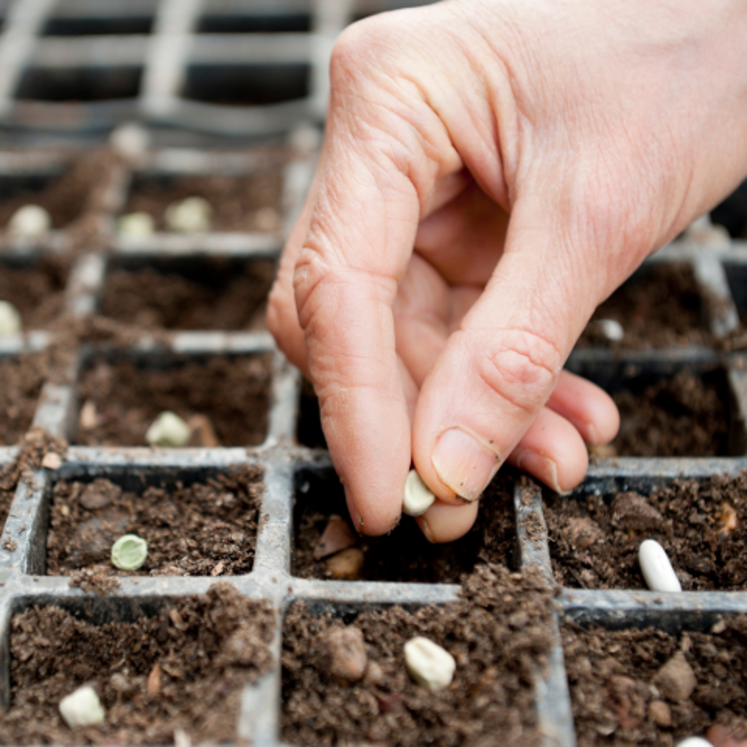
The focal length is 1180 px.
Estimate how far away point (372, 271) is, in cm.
24.5
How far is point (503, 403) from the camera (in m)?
0.23
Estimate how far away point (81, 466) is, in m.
0.27
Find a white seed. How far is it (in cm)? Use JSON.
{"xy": [428, 663], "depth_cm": 22.8}
